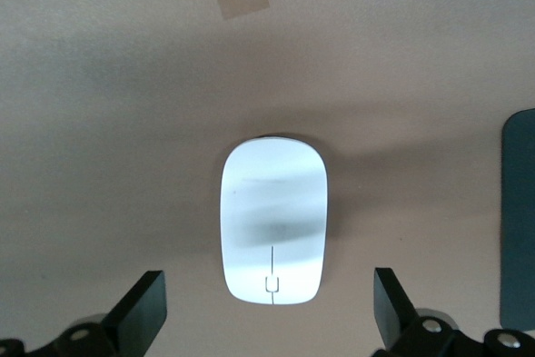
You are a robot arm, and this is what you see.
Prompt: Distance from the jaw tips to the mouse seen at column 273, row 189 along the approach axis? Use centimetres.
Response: 2.9

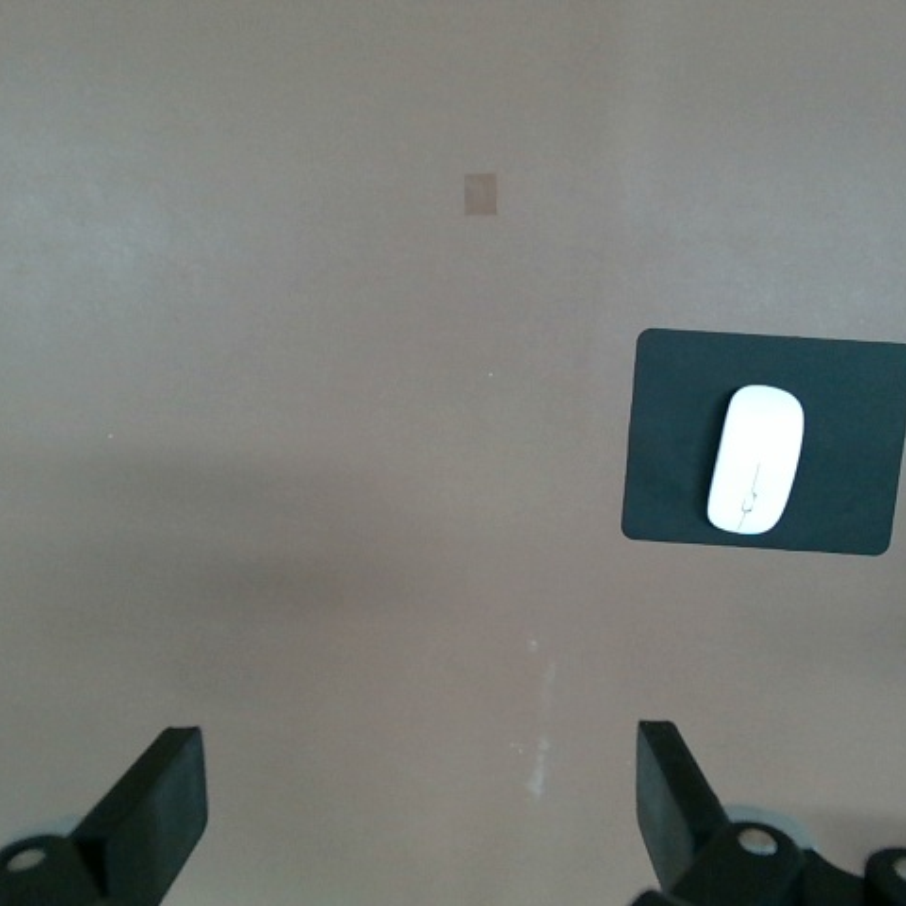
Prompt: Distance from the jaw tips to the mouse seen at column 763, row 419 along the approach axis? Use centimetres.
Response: 37.8

